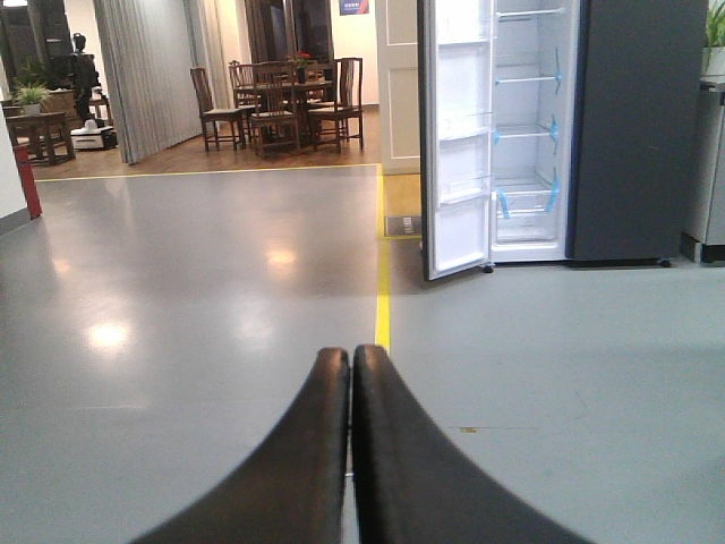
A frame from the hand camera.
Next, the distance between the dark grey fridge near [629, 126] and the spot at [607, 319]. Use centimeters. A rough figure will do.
Around 87 centimeters.

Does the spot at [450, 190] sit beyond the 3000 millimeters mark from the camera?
No

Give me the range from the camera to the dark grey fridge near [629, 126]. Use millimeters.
I'd say 2428 millimeters.

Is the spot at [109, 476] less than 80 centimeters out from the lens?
No

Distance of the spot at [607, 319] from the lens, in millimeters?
Its depth is about 2132 millimeters.

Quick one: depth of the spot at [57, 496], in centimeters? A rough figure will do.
Maybe 144 centimeters.

